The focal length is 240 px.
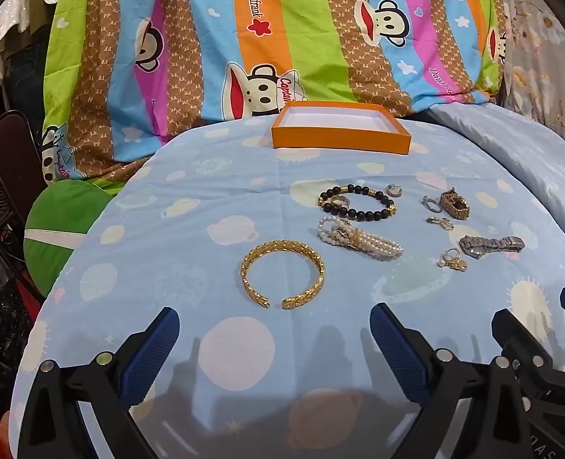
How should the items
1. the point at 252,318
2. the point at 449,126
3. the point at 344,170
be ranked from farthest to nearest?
1. the point at 449,126
2. the point at 344,170
3. the point at 252,318

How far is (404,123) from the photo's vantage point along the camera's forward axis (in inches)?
17.28

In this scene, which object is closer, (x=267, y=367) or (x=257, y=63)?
(x=267, y=367)

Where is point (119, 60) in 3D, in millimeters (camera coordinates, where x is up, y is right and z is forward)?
(418, -387, 367)

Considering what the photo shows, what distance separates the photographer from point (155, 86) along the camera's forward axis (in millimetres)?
530

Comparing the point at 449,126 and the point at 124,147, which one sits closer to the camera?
the point at 449,126

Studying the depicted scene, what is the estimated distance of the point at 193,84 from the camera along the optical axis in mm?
537

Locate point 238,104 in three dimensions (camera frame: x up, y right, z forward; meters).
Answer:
(0.313, -0.108, 0.531)

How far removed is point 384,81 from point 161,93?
2.044ft

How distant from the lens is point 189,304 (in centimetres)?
15.4

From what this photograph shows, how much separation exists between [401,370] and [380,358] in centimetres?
4.7

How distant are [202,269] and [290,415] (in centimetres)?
12.4

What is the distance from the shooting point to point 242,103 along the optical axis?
530 millimetres

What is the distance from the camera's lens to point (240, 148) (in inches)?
13.89

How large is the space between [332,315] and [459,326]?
0.092 metres

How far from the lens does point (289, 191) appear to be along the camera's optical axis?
0.819ft

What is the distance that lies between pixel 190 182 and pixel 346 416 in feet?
0.958

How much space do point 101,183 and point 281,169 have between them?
47.8cm

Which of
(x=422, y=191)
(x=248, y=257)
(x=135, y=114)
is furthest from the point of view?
(x=135, y=114)

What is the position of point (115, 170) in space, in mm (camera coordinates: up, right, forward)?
(158, -428, 494)

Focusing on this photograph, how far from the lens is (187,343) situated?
0.132 m

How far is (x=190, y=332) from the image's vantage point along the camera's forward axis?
13.8 centimetres

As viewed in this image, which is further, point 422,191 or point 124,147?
point 124,147
